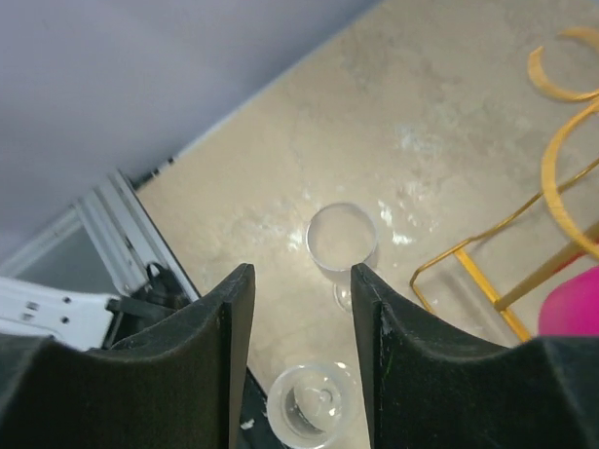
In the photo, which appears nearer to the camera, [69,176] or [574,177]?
[574,177]

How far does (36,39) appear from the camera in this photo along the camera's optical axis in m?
0.42

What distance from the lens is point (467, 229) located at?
471 mm

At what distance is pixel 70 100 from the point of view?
1.609 ft

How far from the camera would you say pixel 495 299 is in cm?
39.5

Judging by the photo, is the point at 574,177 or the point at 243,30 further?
the point at 243,30

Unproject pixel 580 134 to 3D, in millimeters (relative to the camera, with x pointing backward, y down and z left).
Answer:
(-482, -115, -361)

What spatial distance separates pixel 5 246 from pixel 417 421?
706mm

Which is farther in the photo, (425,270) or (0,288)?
(425,270)

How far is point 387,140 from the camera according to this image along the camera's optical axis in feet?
1.77

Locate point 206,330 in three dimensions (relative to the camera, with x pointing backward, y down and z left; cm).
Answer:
(-8.3, 2.3, 2.0)

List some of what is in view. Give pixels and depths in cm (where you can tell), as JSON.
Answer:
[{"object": "beige tabletop", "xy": [426, 108], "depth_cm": 54.4}, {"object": "clear upright wine glass", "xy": [341, 237]}, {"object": "gold wire rack", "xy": [465, 262]}]

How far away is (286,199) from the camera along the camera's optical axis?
540 mm

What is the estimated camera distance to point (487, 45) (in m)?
0.56

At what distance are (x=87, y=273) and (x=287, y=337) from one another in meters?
0.32

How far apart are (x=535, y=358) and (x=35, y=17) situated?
0.53 metres

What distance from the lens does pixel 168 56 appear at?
1.725 ft

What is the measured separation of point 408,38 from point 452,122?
6.64 inches
